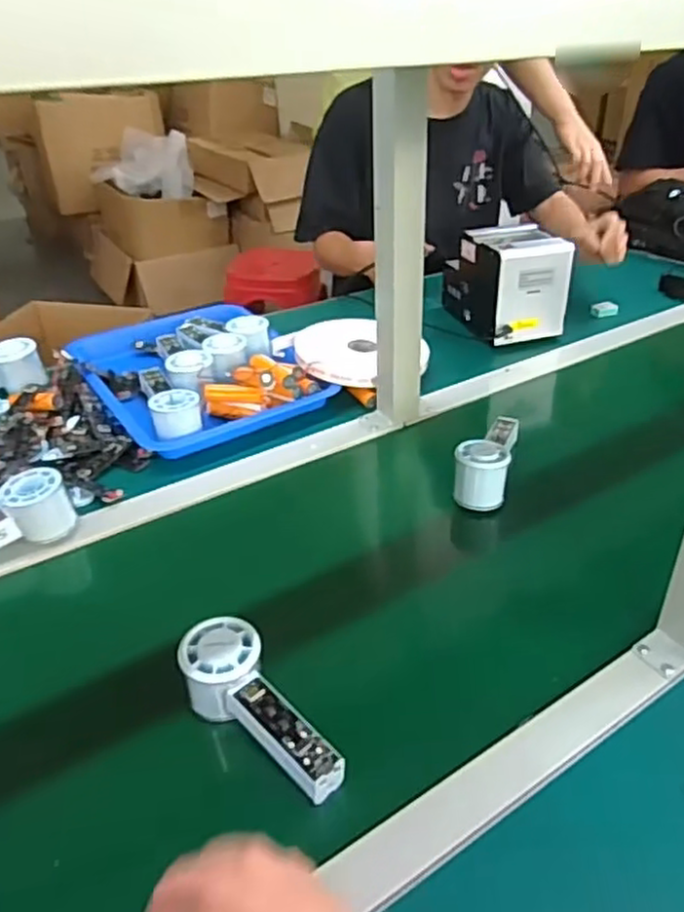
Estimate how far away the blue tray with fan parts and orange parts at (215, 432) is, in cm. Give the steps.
Edge pixels: (63, 350), (338, 390)
Actual size ≈ 37.0 cm
Apparent size = √((338 - 63)² + (390 - 350)²) = 278 px
Focal length ≈ 700 px
Depth = focal length · actual size / apparent size = 700 · 37.0 / 278 = 93.2 cm
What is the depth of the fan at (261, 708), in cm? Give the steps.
Edge pixels: (195, 624), (319, 805)
Actual size ≈ 15.8 cm
Apparent size = √((319 - 195)² + (805 - 624)²) = 219 px
Depth = focal length · actual size / apparent size = 700 · 15.8 / 219 = 50.5 cm
